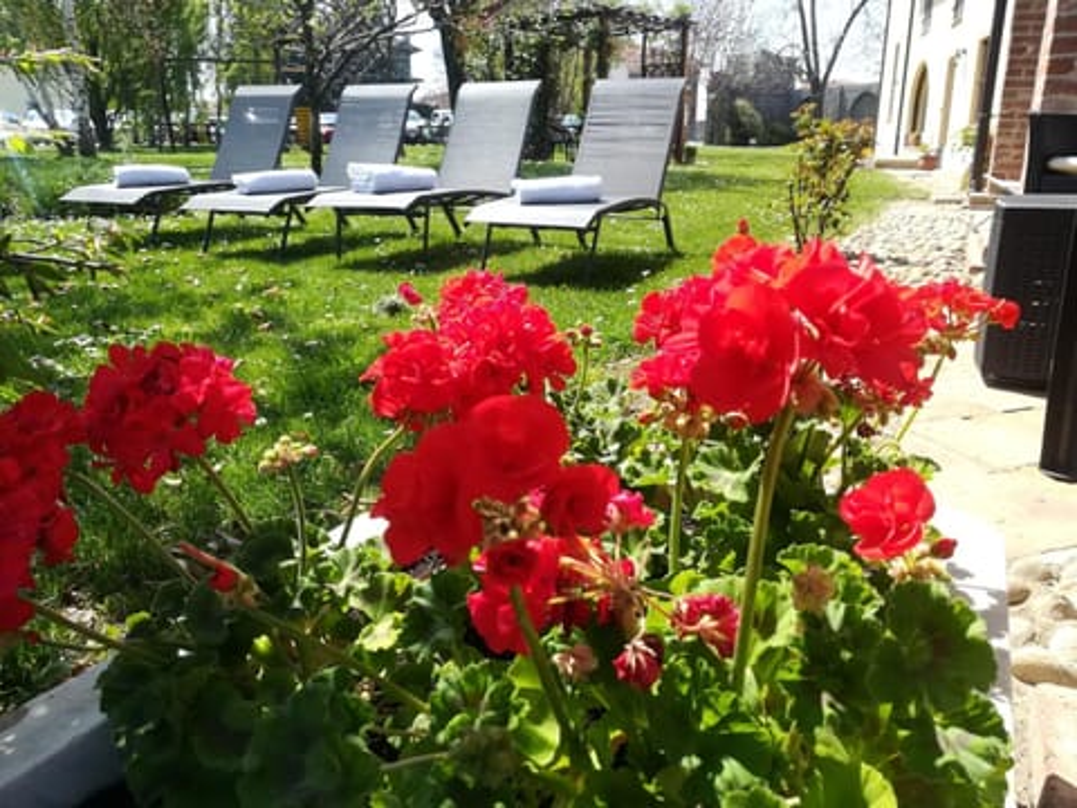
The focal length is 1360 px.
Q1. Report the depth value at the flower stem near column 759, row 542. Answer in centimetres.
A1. 62.9

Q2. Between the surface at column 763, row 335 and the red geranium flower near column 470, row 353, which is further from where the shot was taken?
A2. red geranium flower near column 470, row 353

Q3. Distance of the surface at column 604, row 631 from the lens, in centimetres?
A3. 65.9

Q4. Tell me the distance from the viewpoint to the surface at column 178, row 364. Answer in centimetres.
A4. 68.3

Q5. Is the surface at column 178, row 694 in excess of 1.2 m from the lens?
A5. no

